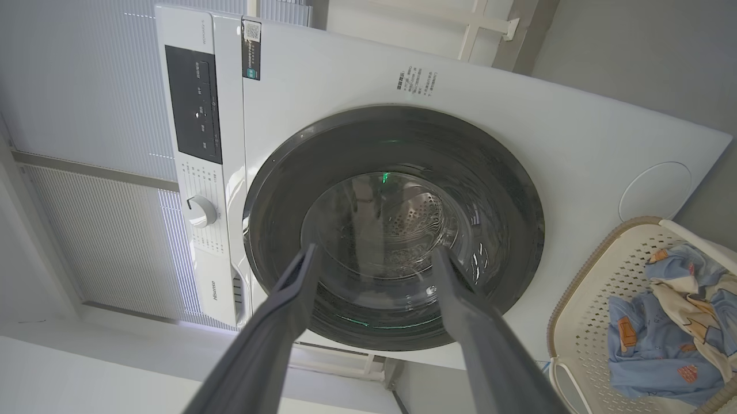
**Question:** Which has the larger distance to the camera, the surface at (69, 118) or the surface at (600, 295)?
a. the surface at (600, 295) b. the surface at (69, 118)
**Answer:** b. the surface at (69, 118)

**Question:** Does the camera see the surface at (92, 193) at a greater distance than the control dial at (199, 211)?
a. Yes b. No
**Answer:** a. Yes

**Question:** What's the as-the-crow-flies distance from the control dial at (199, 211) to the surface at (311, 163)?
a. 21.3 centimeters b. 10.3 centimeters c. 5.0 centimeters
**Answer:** a. 21.3 centimeters

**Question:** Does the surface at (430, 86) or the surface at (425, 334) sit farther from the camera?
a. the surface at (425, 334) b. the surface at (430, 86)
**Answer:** a. the surface at (425, 334)

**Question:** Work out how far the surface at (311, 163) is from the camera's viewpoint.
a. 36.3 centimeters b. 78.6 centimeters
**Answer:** a. 36.3 centimeters

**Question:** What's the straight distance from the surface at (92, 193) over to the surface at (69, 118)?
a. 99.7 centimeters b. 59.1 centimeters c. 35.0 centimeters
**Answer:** c. 35.0 centimeters

